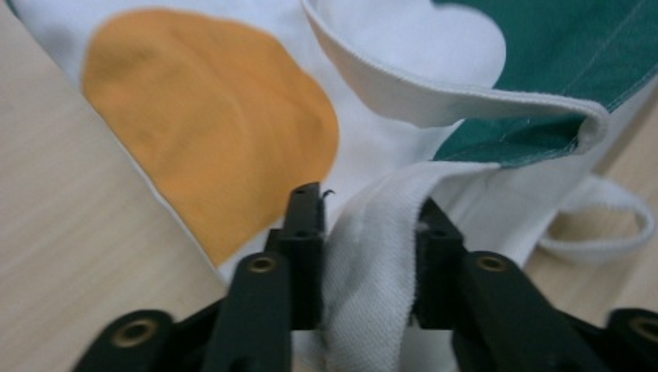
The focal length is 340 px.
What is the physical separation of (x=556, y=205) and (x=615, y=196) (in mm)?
27

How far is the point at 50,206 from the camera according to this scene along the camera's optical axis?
18.3 centimetres

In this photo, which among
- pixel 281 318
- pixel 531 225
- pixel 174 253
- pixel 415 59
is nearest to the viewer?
pixel 281 318

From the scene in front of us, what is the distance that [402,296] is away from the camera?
0.250 ft

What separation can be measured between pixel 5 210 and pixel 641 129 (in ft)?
1.102

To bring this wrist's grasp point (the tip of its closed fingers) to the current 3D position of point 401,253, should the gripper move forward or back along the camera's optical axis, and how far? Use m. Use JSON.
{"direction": "back", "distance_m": 0.034}

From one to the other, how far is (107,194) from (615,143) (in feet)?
0.858

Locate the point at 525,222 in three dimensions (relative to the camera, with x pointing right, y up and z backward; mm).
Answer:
(80, -15, -137)

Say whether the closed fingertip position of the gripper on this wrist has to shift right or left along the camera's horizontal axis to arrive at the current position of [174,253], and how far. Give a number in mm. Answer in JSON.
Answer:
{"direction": "left", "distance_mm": 83}

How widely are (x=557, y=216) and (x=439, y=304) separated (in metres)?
0.094

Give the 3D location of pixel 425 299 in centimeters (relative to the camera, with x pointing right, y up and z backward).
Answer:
(2.2, -2.6, -7.6)

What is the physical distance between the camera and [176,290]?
149 millimetres

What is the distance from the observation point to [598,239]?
0.140 metres

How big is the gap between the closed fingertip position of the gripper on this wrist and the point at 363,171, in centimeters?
5.7

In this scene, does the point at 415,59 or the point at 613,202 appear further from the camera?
the point at 415,59

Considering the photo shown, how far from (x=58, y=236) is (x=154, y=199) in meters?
0.051

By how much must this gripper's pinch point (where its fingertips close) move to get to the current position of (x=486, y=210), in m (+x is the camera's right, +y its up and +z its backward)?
(0.057, -0.003, -0.029)

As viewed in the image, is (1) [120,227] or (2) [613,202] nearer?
(2) [613,202]

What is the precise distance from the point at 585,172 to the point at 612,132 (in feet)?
0.124

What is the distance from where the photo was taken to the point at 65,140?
210 mm

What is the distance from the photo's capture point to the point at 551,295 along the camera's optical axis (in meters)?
0.130

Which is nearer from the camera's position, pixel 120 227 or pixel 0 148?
pixel 120 227

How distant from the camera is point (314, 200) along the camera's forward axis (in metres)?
0.094

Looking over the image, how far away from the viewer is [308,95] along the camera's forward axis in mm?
187

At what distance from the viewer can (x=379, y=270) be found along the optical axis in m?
0.080

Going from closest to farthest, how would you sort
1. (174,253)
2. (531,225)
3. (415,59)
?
(531,225), (174,253), (415,59)

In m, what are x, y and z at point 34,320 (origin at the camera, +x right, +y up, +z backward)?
(-0.131, -0.060, -0.149)
